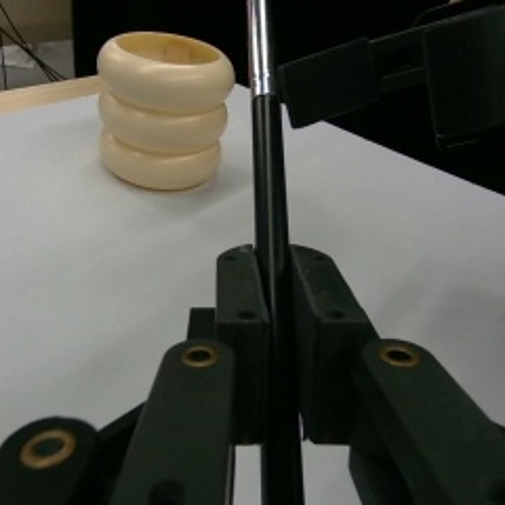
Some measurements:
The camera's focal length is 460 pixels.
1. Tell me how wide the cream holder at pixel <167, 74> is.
9.5cm.
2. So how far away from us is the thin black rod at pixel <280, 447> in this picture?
8.0cm.
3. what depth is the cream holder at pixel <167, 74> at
30.9cm.
